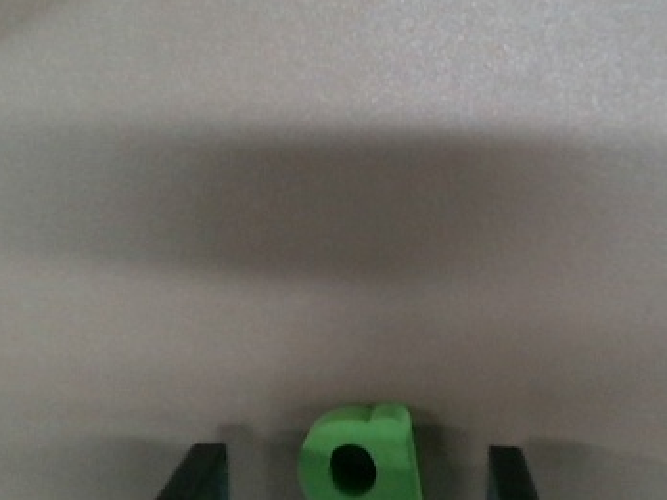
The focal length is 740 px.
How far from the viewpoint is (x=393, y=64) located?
151 mm

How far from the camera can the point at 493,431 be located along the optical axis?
0.161 metres

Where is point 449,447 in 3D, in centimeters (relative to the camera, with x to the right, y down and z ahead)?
(2.6, 4.3, 16.4)

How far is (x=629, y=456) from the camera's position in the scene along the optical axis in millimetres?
157

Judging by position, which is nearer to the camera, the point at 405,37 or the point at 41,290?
the point at 405,37

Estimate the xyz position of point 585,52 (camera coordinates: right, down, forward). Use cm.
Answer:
(5.1, -4.0, 14.3)

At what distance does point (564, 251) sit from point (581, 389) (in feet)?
0.100

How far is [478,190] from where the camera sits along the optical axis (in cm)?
15.2

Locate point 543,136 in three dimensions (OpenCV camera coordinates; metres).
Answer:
(0.043, -0.023, 0.148)

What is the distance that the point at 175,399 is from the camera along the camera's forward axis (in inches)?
6.80

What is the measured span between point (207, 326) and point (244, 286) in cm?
1.3

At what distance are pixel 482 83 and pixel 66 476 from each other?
13.0 centimetres

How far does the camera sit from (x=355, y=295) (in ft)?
0.528

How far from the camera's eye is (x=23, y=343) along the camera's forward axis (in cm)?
17.7

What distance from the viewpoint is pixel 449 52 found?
0.486 feet

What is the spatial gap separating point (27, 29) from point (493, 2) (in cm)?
9.9

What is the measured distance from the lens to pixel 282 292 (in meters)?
0.164

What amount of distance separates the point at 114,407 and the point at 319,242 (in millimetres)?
61

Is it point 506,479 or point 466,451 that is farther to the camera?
point 466,451

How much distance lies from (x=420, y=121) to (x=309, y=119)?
23mm
